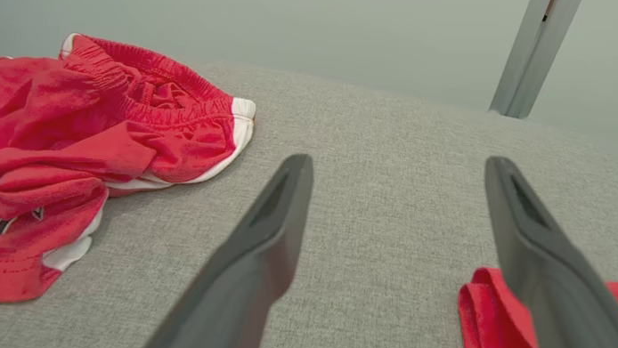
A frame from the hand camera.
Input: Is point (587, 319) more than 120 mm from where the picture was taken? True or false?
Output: False
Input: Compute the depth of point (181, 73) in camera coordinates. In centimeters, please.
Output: Looks like 36.8 cm.
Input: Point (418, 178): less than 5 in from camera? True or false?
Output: False
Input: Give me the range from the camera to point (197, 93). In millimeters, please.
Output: Its depth is about 361 mm.
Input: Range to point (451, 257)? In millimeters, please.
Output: The depth is 251 mm.
